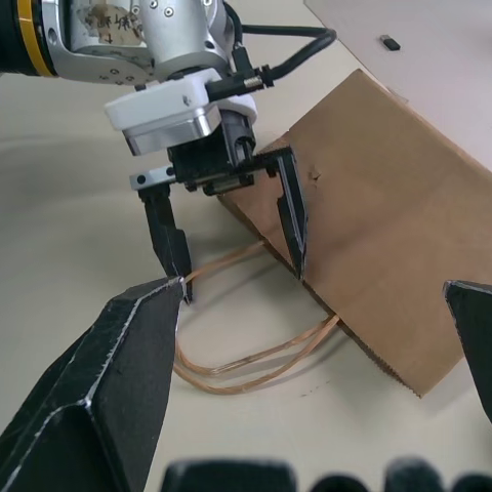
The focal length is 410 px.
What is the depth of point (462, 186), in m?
0.261
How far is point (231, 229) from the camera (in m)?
0.304
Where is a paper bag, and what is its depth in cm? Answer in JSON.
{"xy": [410, 215], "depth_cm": 26.4}
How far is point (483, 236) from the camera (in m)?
0.248
